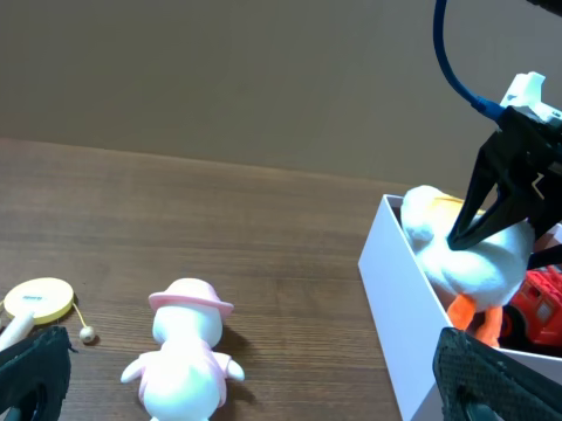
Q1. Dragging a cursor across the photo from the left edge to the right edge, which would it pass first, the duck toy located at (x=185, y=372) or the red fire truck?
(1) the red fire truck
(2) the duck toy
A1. 2

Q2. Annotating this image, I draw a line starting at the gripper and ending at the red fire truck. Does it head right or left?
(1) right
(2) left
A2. 1

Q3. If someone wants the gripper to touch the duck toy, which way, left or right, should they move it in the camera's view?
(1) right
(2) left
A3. 2

